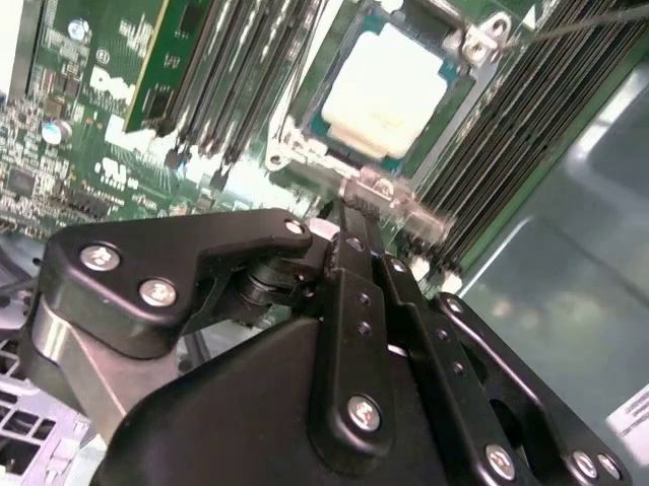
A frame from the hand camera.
Operator: Which is closer: the spot at [19, 231], the spot at [148, 341]? Use a full sentence.
Robot: In this photo, of the spot at [19, 231] and the spot at [148, 341], the one closer to the camera is the spot at [148, 341].
Operator: What is the depth value of the spot at [466, 50]? A rough figure will do. Use a full sentence.
Robot: The depth of the spot at [466, 50] is 16 centimetres.
Operator: Which is closer to the camera if you compare the spot at [207, 270] and the spot at [381, 395]? Use a full sentence.
Robot: The spot at [207, 270] and the spot at [381, 395] differ in depth, and the closer of them is the spot at [381, 395].
Operator: Compare the depth of the spot at [597, 98] and the spot at [156, 336]. Which is farther? Use a full sentence.
Robot: In this photo, of the spot at [597, 98] and the spot at [156, 336], the more distant one is the spot at [597, 98].
Operator: Could you work out the distance between the spot at [148, 341] and the spot at [381, 395]? A rough figure will do. Use a full sentence.
Robot: The actual distance between the spot at [148, 341] and the spot at [381, 395] is close to 4 centimetres.
Operator: What's the spatial distance between the spot at [597, 98] and the spot at [156, 336]? A rough figure will do. Use a full sentence.
Robot: As the crow flies, the spot at [597, 98] to the spot at [156, 336] is 20 centimetres.
